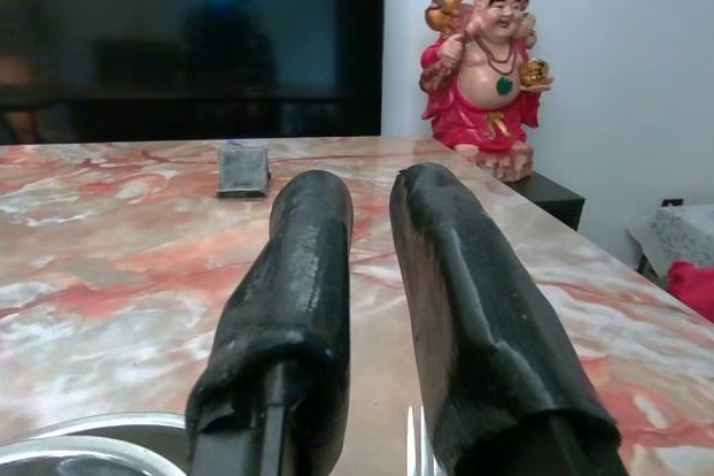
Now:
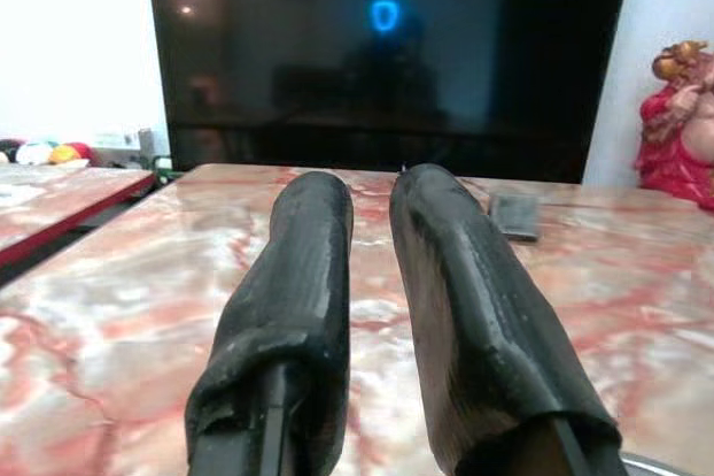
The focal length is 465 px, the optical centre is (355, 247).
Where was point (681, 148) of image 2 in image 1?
[458, 95]
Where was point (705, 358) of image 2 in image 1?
[364, 290]
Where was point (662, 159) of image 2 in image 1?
[443, 106]
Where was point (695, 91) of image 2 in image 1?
[458, 40]
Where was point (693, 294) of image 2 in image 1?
hidden
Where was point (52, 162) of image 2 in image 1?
out of view
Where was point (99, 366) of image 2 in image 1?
out of view
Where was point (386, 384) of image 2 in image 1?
out of view
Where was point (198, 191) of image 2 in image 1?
out of view
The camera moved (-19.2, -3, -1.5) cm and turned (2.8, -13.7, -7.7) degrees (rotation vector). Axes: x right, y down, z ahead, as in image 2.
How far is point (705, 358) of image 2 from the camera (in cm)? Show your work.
Same point in image 1: (364, 290)
Lens distortion: small
Corrected for the turn = (364, 290) rotated by (-2.8, 13.7, 7.7) degrees = (470, 323)
Disparity in x = 470 - 705 = -235 px
Pixels from centre = 470 - 355 = 115 px
Depth = (focal length * move right - pixels from centre * move ahead) / disparity = (465 * (-19.2) - 115 * (-1.5)) / (-235) = (-8928 - (-172.5)) / (-235) = -8755.5 / (-235) = 37.3 cm
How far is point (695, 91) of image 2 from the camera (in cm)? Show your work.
Same point in image 1: (458, 40)
Lens distortion: small
Corrected for the turn = (458, 40) rotated by (-2.8, 13.7, 7.7) degrees = (608, 73)
Disparity in x = 608 - 695 = -87 px
Pixels from centre = 608 - 355 = 253 px
Depth = (focal length * move right - pixels from centre * move ahead) / disparity = (465 * (-19.2) - 253 * (-1.5)) / (-87) = (-8928 - (-379.5)) / (-87) = -8548.5 / (-87) = 98.3 cm
